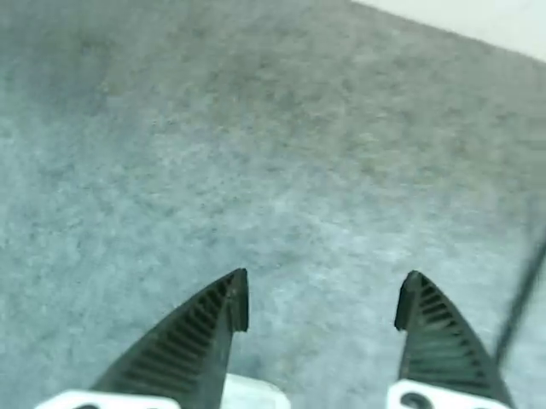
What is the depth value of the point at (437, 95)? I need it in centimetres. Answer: 18.9 cm.
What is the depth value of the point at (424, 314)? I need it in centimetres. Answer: 10.0 cm.
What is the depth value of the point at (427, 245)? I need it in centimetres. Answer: 16.8 cm.
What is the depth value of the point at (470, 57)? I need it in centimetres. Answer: 19.7 cm.
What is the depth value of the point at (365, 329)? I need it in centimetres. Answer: 15.5 cm.
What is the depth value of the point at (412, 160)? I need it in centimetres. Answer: 17.7 cm.
